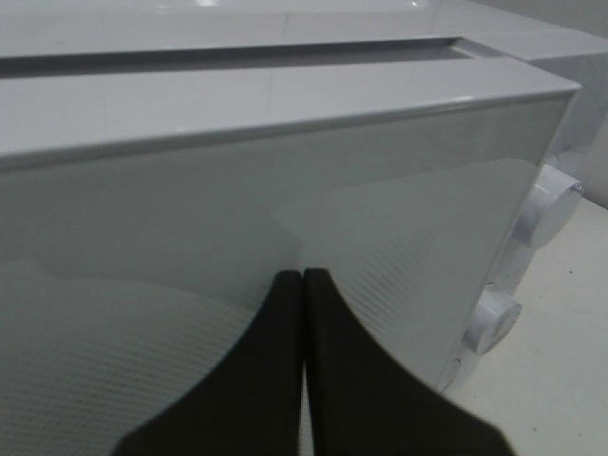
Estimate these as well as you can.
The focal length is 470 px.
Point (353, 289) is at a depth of 0.148 m.
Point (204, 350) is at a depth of 0.123 m.
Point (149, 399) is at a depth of 0.121 m.
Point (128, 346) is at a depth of 0.109 m.
